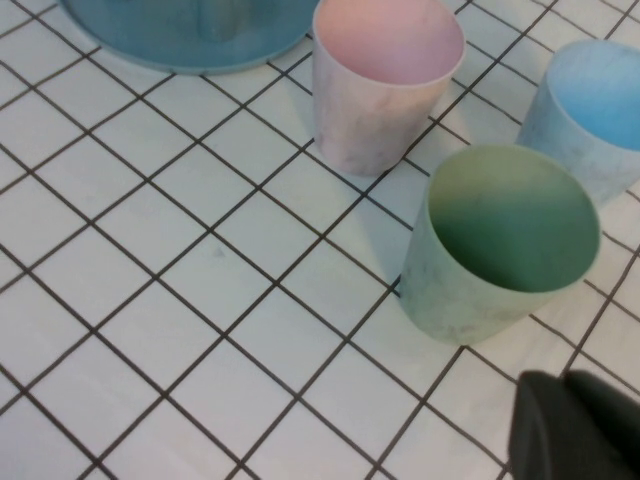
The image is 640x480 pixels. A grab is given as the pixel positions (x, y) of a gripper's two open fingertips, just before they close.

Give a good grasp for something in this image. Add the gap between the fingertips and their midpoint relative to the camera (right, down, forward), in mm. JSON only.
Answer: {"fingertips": [[408, 193], [572, 308]], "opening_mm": 90, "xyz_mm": [78, -2, 282]}

